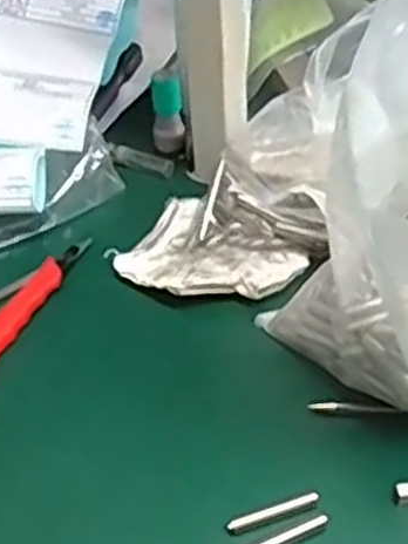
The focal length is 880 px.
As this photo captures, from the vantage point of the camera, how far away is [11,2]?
77.0 cm

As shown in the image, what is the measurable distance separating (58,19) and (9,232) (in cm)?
22.1

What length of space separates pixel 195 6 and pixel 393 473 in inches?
13.05

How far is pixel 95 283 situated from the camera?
0.585 meters

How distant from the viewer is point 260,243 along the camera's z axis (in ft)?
1.964

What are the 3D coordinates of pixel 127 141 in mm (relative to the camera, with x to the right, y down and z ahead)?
(-62, -104, 732)

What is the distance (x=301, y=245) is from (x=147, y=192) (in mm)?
147

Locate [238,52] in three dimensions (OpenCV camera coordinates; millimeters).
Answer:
(24, -148, 623)

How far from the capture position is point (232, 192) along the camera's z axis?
0.603 metres

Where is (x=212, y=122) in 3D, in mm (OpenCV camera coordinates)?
(6, -104, 637)

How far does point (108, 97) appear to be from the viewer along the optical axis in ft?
2.577

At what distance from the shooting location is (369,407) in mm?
490

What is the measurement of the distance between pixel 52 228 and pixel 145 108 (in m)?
0.160

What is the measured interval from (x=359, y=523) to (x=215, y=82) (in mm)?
327

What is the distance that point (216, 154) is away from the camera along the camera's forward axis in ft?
2.106

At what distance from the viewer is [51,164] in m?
0.657

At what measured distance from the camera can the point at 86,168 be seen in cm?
65.9

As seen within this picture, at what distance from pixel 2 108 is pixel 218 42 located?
17.7cm
